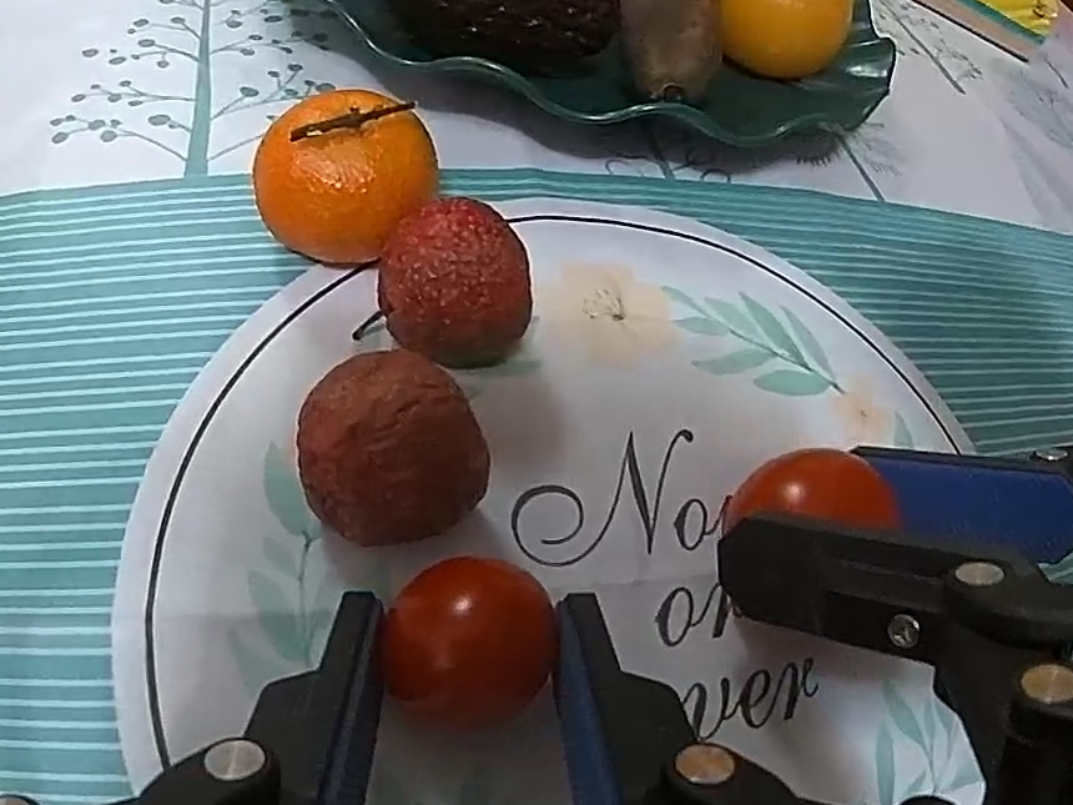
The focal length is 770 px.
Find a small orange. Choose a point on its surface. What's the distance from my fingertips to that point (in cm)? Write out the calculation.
Where the fingertips would meet: pixel (454, 626), depth: about 13.1 cm
Small orange: pixel (332, 196), depth: about 14.6 cm
Ahead = object depth - fingertip depth = 14.6 - 13.1 = 1.5 cm
Right of the fingertips: about -2.4 cm
Down from the fingertips: about -8.0 cm
Straight-line distance = sqrt(ahead^2 + right^2 + down^2) = sqrt(1.5^2 + (-2.4)^2 + (-8.0)^2) = 8.5 cm
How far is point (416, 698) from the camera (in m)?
0.110
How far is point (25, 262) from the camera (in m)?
0.158
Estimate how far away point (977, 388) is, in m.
0.181
